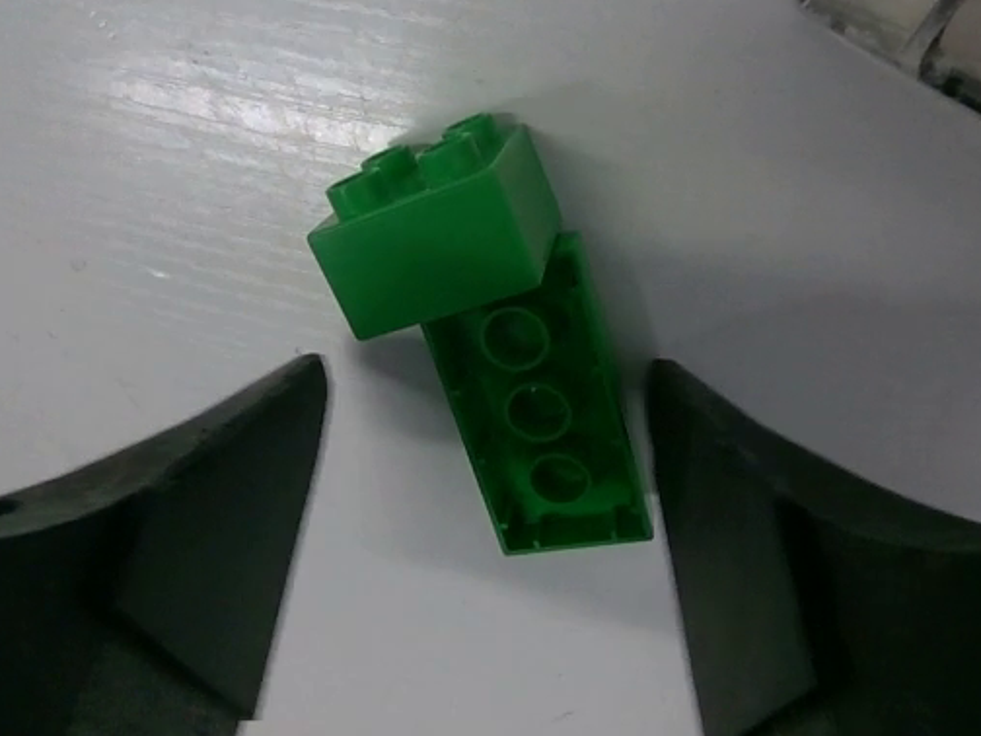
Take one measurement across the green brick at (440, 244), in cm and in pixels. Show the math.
True span ≈ 2.8 cm
Edges: (404, 147), (465, 309)
Span in pixels = √((465 − 404)² + (309 − 147)²) = 173 px
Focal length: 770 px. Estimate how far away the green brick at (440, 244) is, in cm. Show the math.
Distance = focal length × true span ÷ span in pixels = 770 × 2.8 ÷ 173 = 12.5 cm
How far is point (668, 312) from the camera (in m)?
0.144
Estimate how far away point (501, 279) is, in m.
0.115
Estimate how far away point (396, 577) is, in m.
0.184
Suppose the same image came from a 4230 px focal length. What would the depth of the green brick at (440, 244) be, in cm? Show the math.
Distance = focal length × true span ÷ span in pixels = 4230 × 2.8 ÷ 173 = 68.5 cm
